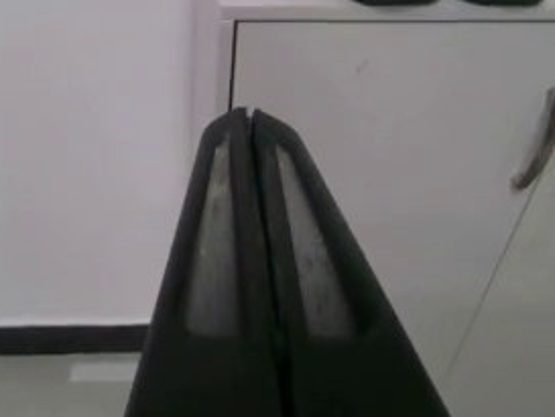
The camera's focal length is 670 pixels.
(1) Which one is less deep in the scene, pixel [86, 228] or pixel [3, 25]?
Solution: pixel [3, 25]
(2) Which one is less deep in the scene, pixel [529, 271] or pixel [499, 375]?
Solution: pixel [529, 271]
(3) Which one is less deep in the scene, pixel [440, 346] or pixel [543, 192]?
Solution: pixel [543, 192]
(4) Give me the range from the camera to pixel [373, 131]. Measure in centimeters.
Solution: 42.9
